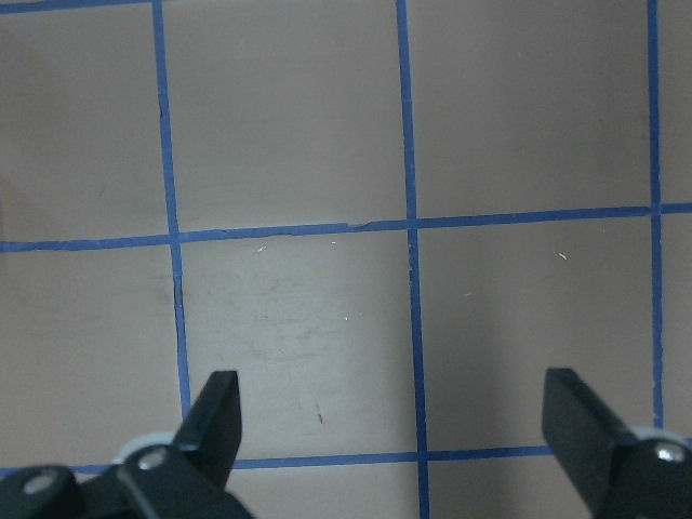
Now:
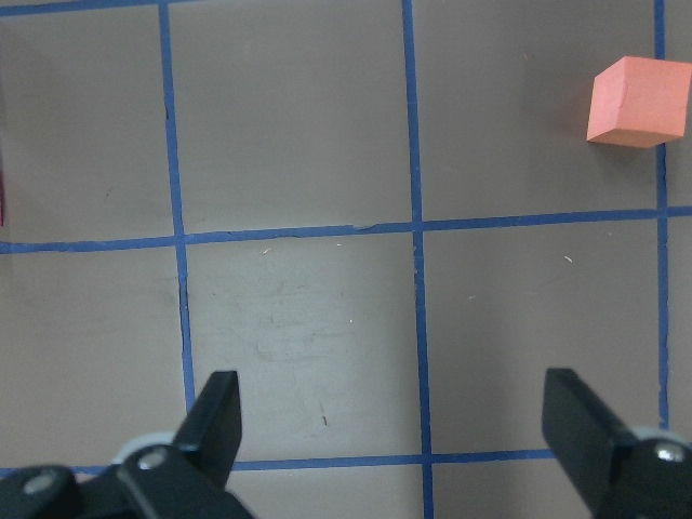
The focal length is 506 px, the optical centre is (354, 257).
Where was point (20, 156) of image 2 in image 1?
[13, 154]
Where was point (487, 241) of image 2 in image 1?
[481, 239]
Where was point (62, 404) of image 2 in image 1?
[56, 404]
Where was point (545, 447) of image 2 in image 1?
[541, 444]
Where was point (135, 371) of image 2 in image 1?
[130, 370]
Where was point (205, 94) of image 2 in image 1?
[200, 92]
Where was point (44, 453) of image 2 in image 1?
[39, 453]
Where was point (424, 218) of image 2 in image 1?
[419, 216]
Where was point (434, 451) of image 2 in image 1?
[429, 448]
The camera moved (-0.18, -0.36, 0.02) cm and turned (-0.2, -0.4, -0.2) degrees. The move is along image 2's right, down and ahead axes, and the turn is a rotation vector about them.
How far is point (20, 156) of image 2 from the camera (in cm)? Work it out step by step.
In image 1: (13, 154)
Lens distortion: small
With the camera's turn undone = (13, 154) rotated by (0.2, 0.4, 0.2) degrees = (18, 151)
Shift in y = 151 - 156 = -5 px, too small to triangulate
Depth: about 50.7 cm
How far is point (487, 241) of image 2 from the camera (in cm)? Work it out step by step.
In image 1: (481, 239)
Lens distortion: small
With the camera's turn undone = (481, 239) rotated by (0.2, 0.4, 0.2) degrees = (485, 238)
Shift in y = 238 - 241 = -3 px, too small to triangulate
Depth: about 49.9 cm
